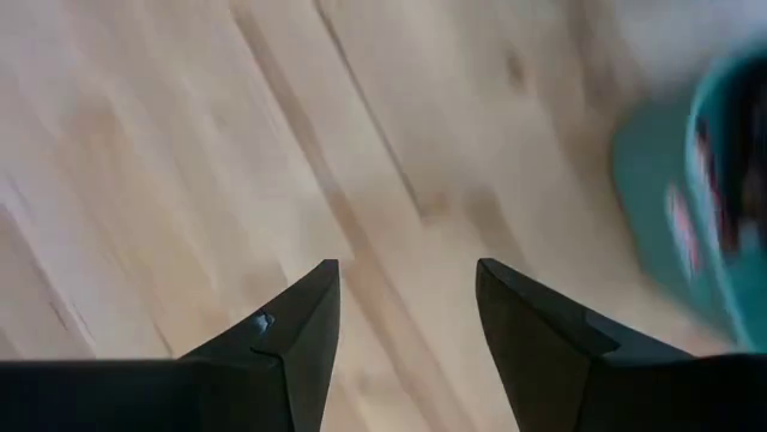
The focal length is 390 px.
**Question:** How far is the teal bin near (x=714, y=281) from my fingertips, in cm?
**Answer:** It measures 12.3 cm.

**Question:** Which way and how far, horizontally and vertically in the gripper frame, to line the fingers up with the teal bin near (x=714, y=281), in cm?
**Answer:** Shift 11.6 cm right and 2.0 cm down.

